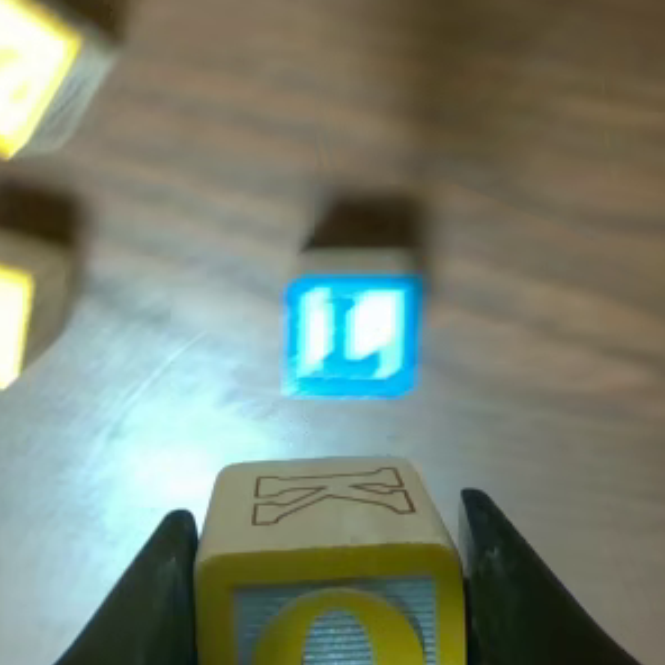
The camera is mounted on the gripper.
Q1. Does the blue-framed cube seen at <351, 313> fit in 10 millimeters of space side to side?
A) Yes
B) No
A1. B)

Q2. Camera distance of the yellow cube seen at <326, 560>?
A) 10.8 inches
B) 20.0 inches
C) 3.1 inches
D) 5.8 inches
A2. C)

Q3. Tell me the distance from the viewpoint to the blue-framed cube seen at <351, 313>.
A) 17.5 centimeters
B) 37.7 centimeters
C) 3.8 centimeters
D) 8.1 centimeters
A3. A)

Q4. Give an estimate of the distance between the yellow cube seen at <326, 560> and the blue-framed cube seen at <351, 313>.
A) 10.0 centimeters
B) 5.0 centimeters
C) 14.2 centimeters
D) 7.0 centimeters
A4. A)

